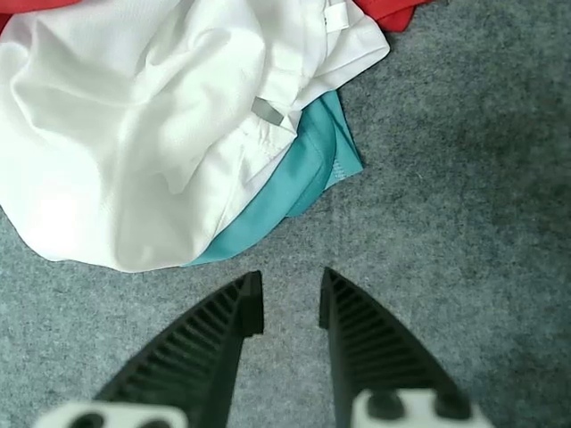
Question: Report the depth value at the white shirt at column 134, row 134. Measure in inches.
Answer: 7.7in.

Question: Report the depth value at the surface at column 540, row 287. Measure in inches.
Answer: 9.4in.

Question: Report the depth value at the surface at column 533, row 94. Measure in inches.
Answer: 9.4in.

Question: Report the depth value at the surface at column 447, row 17. Measure in inches.
Answer: 9.9in.

Question: Report the depth value at the surface at column 567, row 306. Measure in inches.
Answer: 9.3in.

